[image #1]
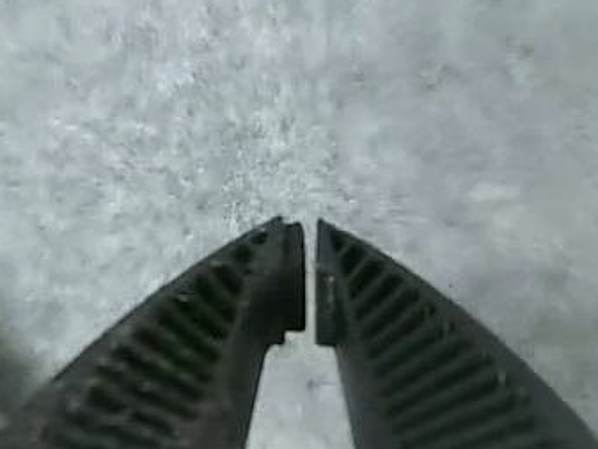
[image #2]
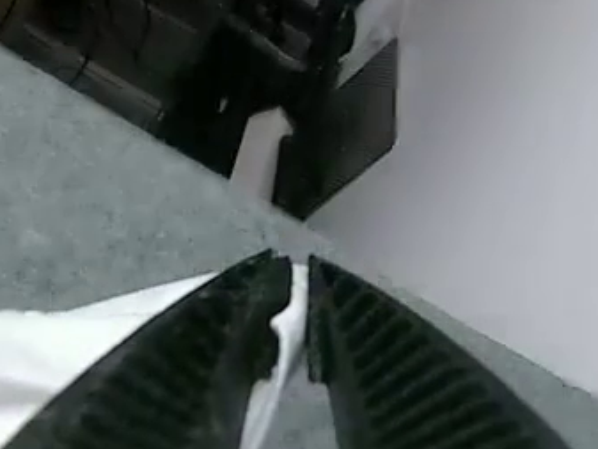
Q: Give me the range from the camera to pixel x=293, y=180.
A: 139.1 centimetres
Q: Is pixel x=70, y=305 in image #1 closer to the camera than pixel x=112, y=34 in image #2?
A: Yes
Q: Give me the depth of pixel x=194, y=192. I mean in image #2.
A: 53.5 centimetres
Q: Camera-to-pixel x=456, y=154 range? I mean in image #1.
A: 17.7 centimetres
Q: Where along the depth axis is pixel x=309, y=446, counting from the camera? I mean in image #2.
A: 48.8 centimetres
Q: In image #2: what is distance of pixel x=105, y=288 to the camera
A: 47.0 centimetres
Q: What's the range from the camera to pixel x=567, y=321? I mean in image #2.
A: 76.0 centimetres
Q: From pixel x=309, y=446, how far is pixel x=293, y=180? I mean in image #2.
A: 92.5 centimetres
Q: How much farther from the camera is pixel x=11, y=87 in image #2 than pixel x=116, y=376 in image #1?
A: 40.2 centimetres
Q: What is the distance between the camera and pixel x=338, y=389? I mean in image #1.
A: 18.3 centimetres
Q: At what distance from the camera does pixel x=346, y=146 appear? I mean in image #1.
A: 17.5 centimetres
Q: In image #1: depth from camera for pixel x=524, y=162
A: 17.8 centimetres
